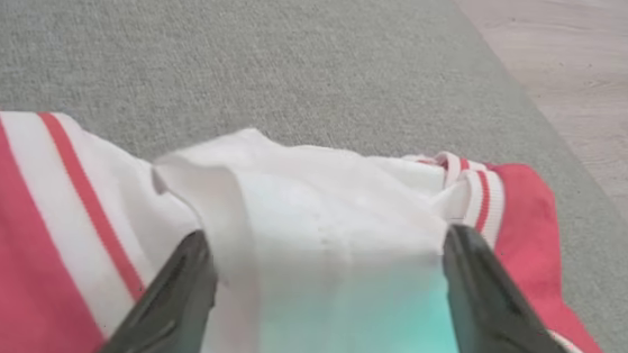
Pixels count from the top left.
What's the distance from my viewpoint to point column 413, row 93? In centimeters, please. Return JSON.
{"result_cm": 25.6}

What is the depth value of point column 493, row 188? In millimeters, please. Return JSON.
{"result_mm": 181}

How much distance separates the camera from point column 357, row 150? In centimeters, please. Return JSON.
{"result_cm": 21.3}

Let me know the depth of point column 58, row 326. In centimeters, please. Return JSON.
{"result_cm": 11.2}

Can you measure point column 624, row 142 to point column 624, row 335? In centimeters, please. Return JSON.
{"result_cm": 96.3}

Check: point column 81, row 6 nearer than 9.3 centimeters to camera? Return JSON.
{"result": false}

